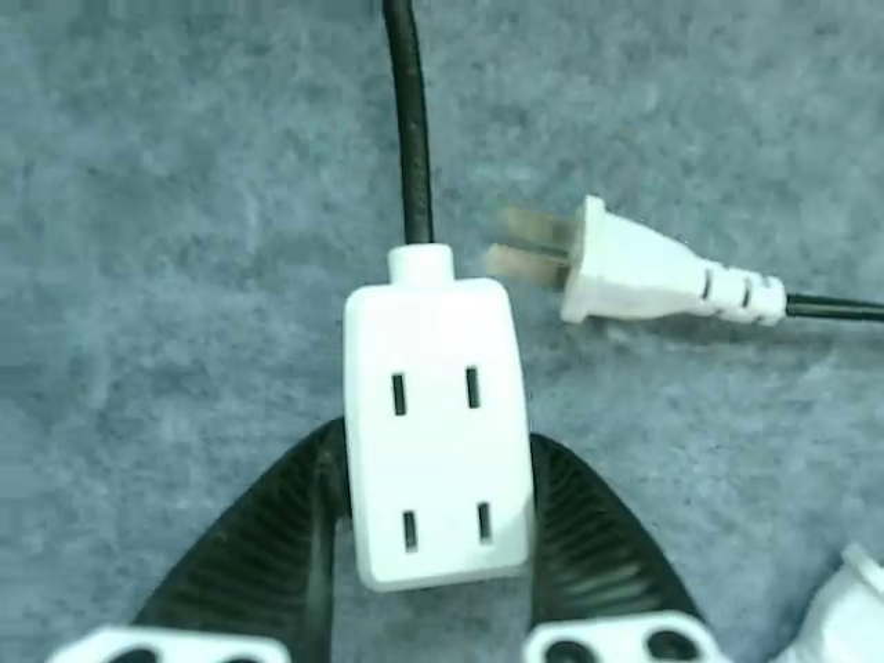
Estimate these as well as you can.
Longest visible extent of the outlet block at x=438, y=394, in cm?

6.1 centimeters

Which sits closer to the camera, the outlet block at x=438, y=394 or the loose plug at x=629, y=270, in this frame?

The outlet block

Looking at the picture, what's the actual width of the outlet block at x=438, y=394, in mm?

33 millimeters

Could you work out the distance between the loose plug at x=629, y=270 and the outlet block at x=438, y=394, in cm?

5.6 centimeters

